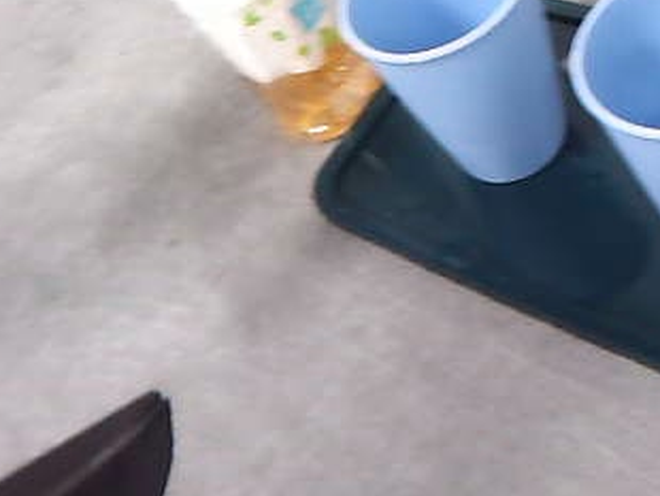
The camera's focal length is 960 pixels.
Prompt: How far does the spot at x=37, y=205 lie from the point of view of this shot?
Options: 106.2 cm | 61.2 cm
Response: 61.2 cm

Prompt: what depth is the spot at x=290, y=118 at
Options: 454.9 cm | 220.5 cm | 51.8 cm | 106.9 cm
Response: 51.8 cm

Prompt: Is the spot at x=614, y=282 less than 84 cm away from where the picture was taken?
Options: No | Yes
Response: Yes

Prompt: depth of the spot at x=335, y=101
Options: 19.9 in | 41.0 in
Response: 19.9 in

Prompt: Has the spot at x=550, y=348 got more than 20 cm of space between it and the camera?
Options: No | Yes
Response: Yes

